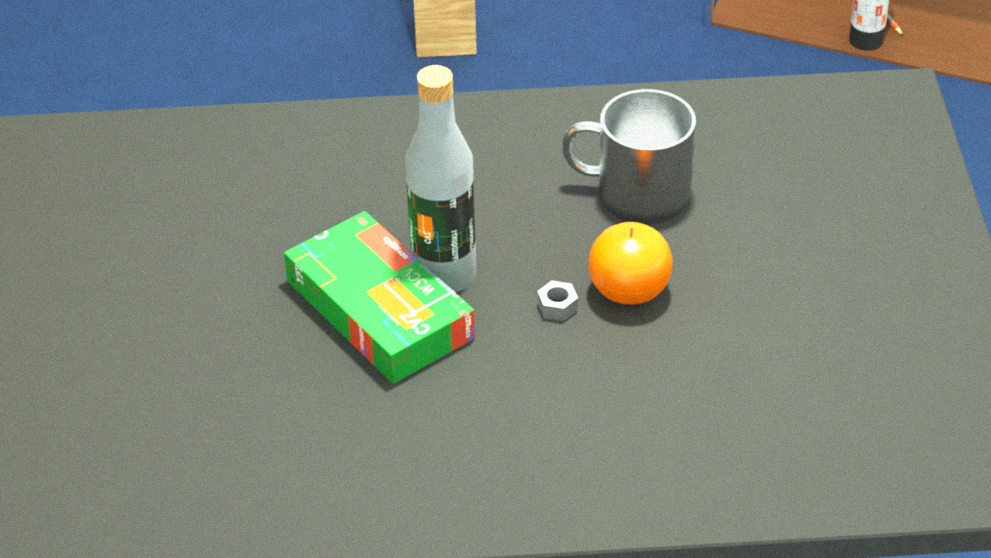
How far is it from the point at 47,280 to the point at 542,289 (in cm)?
46.3

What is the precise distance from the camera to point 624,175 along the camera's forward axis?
6.507 feet

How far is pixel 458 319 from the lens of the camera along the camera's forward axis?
1.88 meters

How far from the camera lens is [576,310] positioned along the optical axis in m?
1.93

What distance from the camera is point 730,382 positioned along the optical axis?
1867 millimetres

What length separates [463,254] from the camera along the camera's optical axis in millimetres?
1929

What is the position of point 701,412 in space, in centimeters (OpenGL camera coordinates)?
(17.9, -11.6, -184.2)

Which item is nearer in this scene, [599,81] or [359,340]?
[359,340]

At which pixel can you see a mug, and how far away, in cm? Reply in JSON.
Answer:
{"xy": [637, 170], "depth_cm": 197.3}

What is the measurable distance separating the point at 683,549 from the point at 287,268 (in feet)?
1.54

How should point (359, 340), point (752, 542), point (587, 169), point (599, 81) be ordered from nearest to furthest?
point (752, 542), point (359, 340), point (587, 169), point (599, 81)

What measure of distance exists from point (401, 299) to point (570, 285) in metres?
0.16

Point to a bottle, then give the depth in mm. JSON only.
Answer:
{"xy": [441, 185], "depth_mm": 1862}

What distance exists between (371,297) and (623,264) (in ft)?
0.75

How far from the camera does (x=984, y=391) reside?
6.080 ft

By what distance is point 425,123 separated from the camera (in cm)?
183.6

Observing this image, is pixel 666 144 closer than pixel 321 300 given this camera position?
No

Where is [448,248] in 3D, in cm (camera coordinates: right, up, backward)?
(-4.3, 2.8, -191.5)

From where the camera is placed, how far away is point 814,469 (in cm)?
179.2
